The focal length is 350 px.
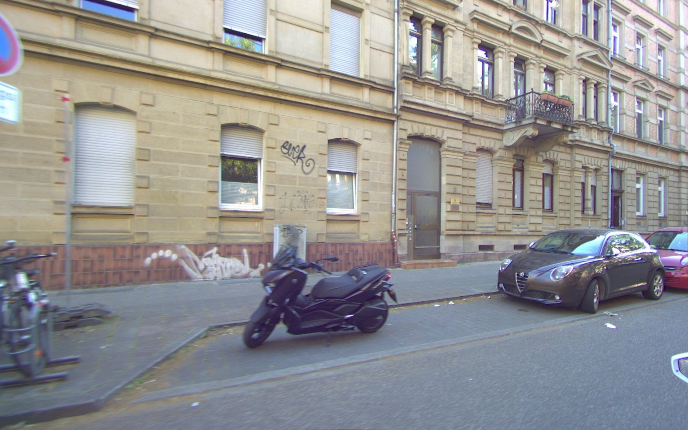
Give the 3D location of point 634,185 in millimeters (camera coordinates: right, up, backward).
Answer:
(15398, 1665, -18906)

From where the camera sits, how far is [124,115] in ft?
25.3

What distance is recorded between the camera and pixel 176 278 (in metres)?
7.86

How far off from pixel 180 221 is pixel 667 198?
2491 centimetres

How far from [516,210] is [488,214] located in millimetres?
1528

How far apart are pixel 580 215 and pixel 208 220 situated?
15.7m

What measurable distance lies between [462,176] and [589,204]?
8460 mm

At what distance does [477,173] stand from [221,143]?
354 inches

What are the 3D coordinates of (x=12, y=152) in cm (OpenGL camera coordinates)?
(-634, 118, -668)

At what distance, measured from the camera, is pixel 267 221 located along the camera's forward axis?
29.7 feet

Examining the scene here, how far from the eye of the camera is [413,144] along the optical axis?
11.4 m

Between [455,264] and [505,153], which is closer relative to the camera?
[455,264]

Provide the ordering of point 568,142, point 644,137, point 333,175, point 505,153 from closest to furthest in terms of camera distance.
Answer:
point 333,175, point 505,153, point 568,142, point 644,137

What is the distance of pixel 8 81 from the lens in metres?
3.16

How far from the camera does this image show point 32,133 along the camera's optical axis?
6.86 meters

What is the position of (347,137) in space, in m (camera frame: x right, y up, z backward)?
(0.02, 2.25, -10.26)

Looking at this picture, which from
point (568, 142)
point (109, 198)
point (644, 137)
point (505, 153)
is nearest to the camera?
point (109, 198)

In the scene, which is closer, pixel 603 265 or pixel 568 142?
pixel 603 265

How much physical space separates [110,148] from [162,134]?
1.07m

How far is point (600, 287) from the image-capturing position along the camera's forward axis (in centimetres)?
655

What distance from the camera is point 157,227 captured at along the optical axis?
784cm

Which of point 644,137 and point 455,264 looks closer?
point 455,264

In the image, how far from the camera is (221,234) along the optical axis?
8.53 meters
